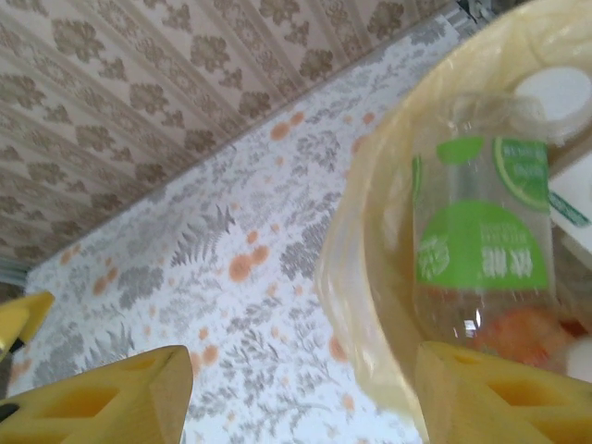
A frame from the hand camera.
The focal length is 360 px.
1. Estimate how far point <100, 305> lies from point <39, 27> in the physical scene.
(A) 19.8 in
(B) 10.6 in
(A)
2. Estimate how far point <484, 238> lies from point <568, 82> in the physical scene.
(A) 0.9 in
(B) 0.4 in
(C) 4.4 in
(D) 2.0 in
(C)
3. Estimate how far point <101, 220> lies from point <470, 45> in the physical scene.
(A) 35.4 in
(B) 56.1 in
(A)
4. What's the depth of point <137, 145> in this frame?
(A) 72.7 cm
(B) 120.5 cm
(A)
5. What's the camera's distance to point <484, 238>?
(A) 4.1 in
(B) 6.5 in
(B)
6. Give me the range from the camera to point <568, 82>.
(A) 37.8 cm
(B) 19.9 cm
(B)
